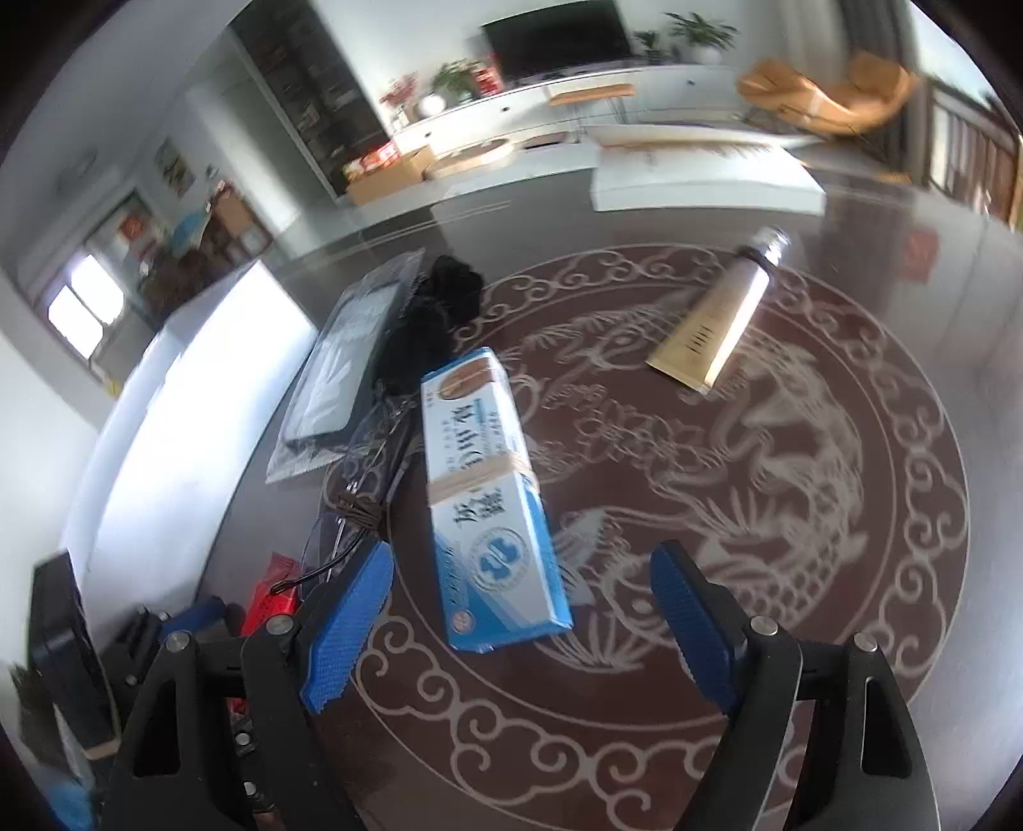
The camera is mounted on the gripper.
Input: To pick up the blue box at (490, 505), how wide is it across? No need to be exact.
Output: 6 centimetres
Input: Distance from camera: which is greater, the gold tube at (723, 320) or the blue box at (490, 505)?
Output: the gold tube
